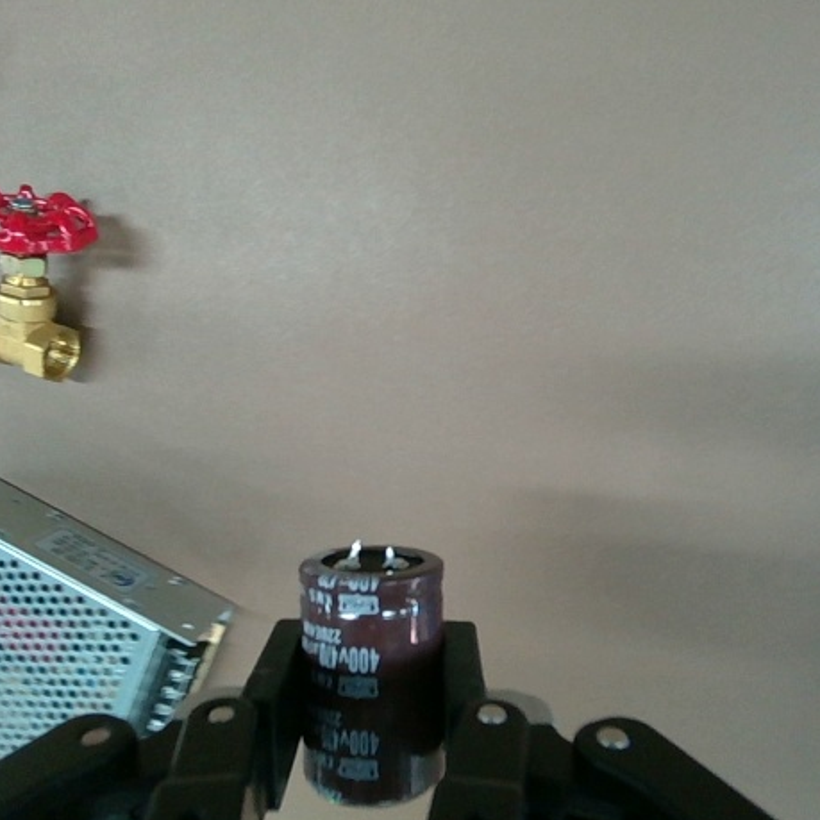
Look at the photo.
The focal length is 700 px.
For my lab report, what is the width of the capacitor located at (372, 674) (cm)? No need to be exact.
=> approximately 3 centimetres
